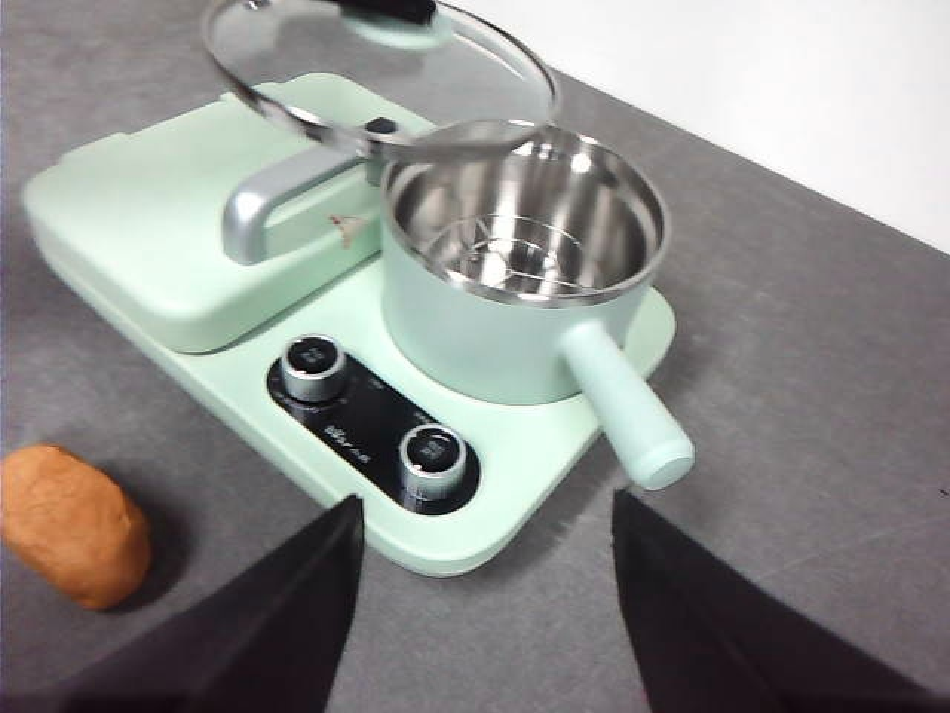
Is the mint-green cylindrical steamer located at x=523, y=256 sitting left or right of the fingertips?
right
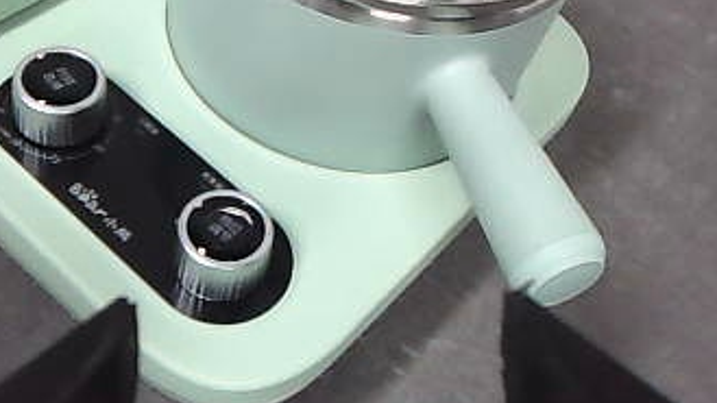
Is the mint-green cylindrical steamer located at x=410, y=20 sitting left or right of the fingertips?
right
